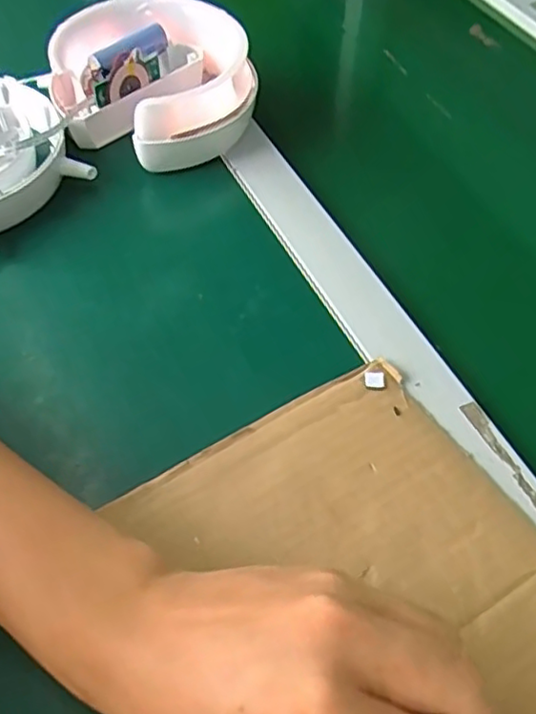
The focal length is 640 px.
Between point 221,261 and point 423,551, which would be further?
point 221,261

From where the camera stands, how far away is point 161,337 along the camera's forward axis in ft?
1.243

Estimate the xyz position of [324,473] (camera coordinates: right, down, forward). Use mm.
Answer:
(29, 60, 323)

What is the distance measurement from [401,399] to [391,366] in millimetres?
25

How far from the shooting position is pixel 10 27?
2.544 ft

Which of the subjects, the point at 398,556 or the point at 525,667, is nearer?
the point at 525,667

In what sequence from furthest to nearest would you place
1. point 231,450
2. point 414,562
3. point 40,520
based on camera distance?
point 231,450 → point 414,562 → point 40,520

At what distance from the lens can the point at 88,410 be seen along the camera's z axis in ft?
1.143

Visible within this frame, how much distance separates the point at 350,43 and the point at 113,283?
2.216ft

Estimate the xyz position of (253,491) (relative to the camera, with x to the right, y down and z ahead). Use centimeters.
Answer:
(-0.7, 6.8, 31.6)

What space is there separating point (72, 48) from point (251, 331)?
0.264 meters

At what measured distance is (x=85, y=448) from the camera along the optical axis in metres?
0.337

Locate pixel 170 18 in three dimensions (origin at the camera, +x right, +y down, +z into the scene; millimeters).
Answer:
(-75, -258, 508)

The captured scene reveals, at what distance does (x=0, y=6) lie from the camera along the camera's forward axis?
0.732m

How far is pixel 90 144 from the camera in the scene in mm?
478

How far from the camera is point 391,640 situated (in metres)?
0.190

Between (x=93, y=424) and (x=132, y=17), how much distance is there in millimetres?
331

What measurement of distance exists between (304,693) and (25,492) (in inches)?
5.59

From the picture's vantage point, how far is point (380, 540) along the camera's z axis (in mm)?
304

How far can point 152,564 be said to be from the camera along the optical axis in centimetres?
23.6

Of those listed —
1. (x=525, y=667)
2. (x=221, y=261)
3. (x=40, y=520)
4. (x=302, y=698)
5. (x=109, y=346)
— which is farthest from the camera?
(x=221, y=261)

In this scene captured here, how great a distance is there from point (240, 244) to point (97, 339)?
11.4 cm

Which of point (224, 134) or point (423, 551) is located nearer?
point (423, 551)
